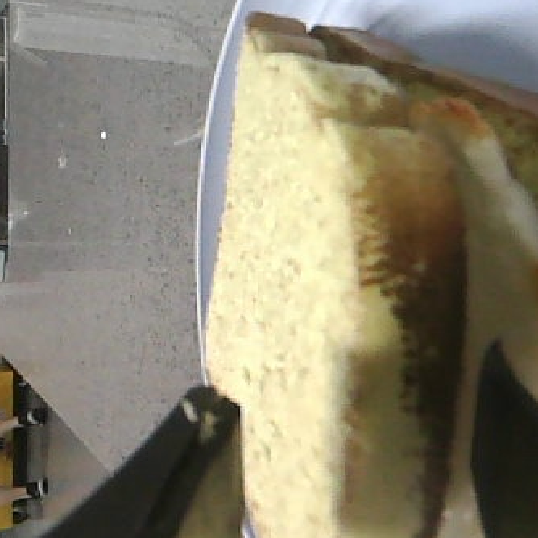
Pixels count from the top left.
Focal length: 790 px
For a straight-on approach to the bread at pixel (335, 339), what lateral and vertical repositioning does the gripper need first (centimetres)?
Left 0.3 cm / up 1.0 cm.
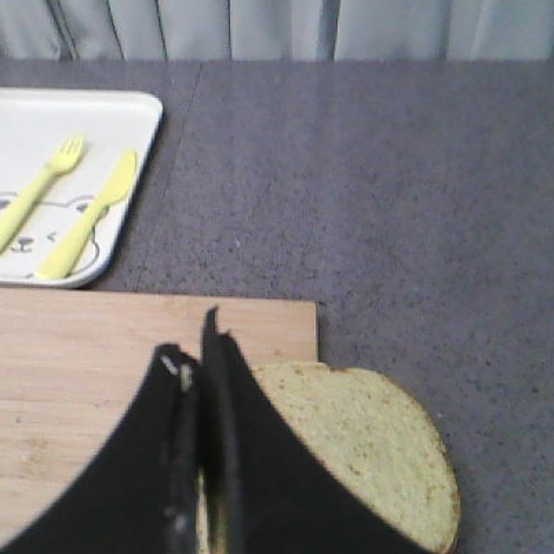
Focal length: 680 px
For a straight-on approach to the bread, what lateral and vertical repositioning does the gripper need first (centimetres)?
Right 8.3 cm / down 14.6 cm.
